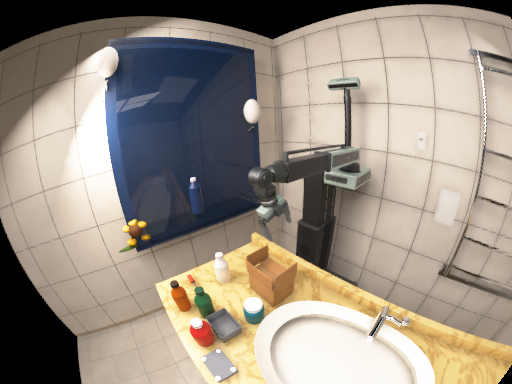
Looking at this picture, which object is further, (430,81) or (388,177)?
(388,177)

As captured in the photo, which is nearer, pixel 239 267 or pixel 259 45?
pixel 239 267

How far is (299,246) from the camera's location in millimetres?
1509

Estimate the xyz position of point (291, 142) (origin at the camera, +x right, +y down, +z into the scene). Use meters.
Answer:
(0.380, -0.530, 1.923)

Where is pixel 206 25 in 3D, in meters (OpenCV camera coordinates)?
(-0.450, -1.514, 1.171)

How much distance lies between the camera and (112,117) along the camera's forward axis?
2.926 feet

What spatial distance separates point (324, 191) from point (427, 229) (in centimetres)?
94.5

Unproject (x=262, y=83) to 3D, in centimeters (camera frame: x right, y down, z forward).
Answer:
(6.8, -113.9, 172.7)

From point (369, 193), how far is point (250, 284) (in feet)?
3.961

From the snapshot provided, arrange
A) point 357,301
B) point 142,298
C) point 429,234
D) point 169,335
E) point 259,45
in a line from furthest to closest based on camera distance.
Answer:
point 259,45
point 142,298
point 169,335
point 429,234
point 357,301

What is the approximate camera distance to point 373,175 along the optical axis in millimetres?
1317

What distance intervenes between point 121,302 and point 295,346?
166.5cm

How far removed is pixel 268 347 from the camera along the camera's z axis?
20.08 inches

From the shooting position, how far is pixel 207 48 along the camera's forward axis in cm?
115.4

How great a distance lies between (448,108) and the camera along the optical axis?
679mm

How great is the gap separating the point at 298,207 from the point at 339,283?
1.340 m

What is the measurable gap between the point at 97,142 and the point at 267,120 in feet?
5.292

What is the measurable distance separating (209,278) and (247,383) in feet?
2.055

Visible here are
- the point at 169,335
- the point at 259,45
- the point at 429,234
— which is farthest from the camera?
the point at 259,45

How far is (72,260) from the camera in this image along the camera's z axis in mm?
908

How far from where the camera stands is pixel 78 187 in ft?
2.983

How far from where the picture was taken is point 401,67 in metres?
0.849
